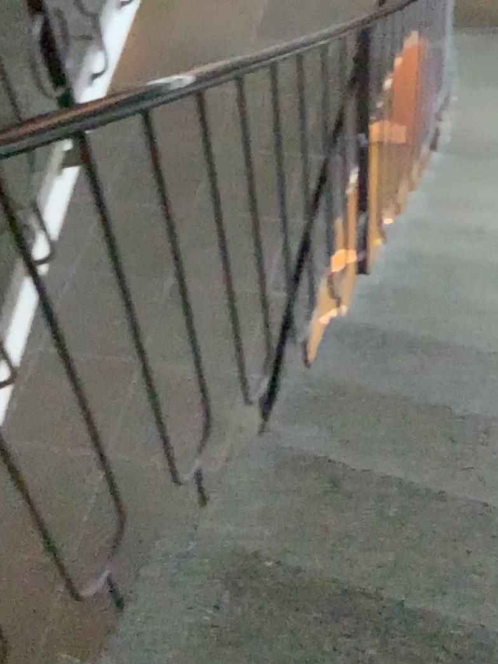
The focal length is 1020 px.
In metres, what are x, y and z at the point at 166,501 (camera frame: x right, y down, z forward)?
(-0.14, 0.29, 1.76)

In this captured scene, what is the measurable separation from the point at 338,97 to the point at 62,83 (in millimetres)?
704

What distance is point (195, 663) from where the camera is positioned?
1.55m

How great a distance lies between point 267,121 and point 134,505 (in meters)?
0.73

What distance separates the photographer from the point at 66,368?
56.5 inches

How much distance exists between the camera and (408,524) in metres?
1.86

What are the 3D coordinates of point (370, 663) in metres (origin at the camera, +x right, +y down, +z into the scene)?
(0.18, 0.49, 1.53)

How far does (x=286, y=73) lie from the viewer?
198 centimetres

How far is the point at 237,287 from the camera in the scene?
6.23ft

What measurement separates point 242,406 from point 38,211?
0.56 metres

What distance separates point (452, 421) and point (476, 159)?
2299mm

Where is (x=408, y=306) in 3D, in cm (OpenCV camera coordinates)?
(44, -7, 280)

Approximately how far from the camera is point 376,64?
305 cm

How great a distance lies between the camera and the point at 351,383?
2365mm

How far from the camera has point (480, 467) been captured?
82.0 inches

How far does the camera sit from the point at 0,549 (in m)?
1.22
